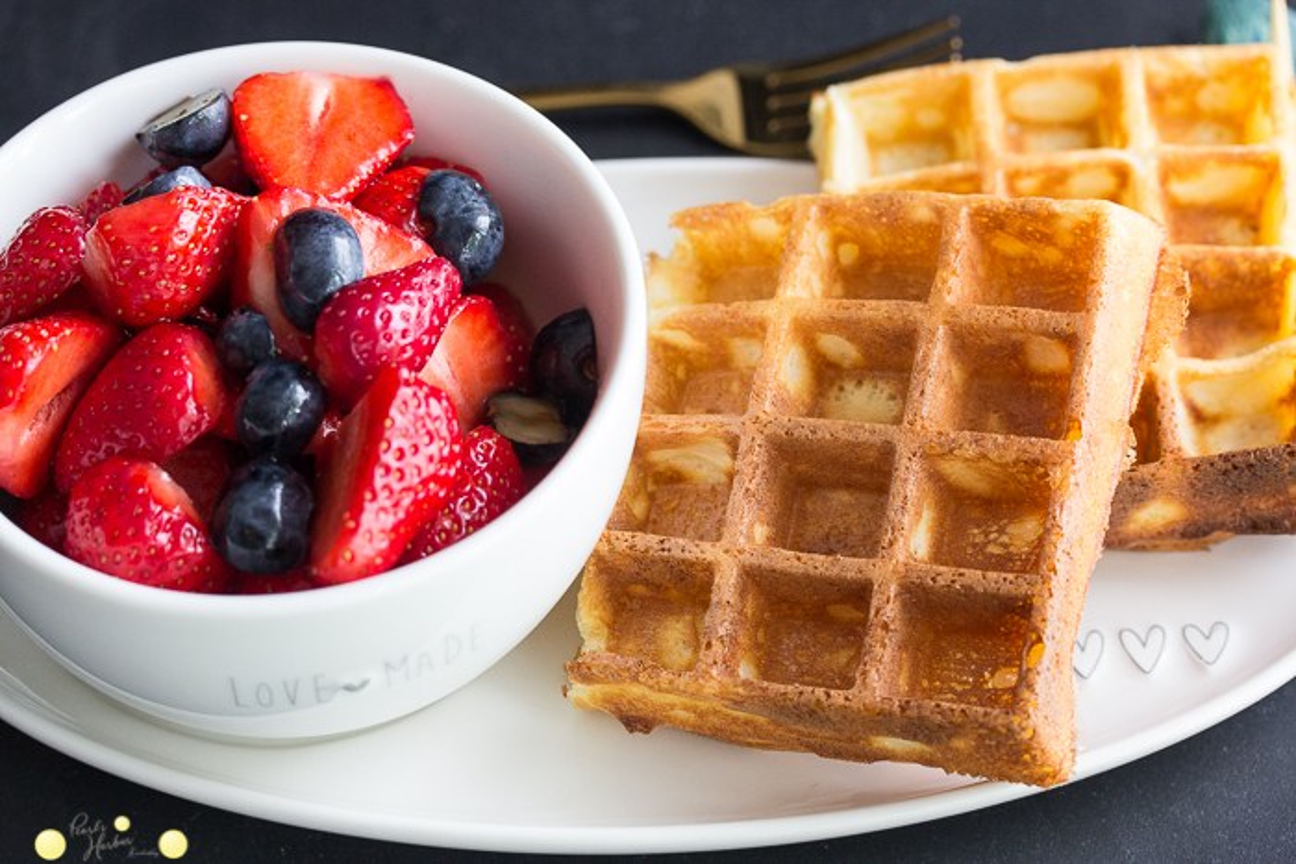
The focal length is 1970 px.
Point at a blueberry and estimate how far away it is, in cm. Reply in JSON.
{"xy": [313, 263], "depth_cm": 35.9}
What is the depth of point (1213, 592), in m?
0.429
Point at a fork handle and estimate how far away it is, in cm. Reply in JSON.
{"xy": [593, 95], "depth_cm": 55.6}
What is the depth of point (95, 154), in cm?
40.8
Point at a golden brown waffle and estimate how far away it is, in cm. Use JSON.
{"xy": [874, 476], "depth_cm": 41.7}
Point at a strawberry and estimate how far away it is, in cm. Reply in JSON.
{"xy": [384, 478], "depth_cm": 34.3}
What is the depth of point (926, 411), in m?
0.409
